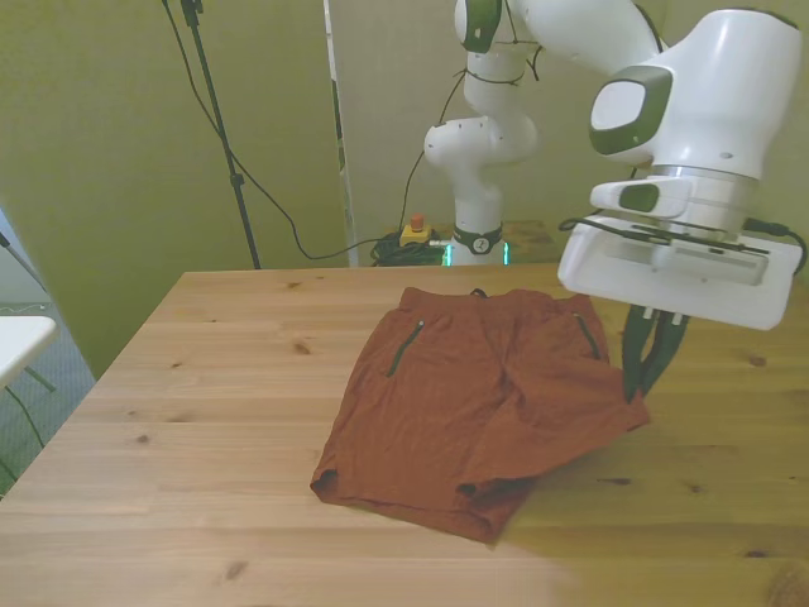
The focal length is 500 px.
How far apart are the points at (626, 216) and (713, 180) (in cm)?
6.9
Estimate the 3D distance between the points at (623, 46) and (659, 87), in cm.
21.2
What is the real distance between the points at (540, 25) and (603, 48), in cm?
8.3
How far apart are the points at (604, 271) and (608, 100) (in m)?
0.173
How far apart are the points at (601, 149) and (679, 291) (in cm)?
16.3
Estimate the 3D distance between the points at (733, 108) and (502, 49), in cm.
48.5
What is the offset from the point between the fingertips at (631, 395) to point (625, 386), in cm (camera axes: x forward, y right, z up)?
-0.7, -0.9, 1.0
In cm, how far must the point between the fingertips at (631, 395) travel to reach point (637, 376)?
2.6
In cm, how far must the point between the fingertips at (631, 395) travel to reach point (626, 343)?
5.2
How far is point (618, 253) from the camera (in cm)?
45.0
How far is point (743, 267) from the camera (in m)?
0.440
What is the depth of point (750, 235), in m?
0.445
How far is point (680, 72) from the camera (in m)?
0.429
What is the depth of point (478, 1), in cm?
72.9
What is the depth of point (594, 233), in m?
0.445
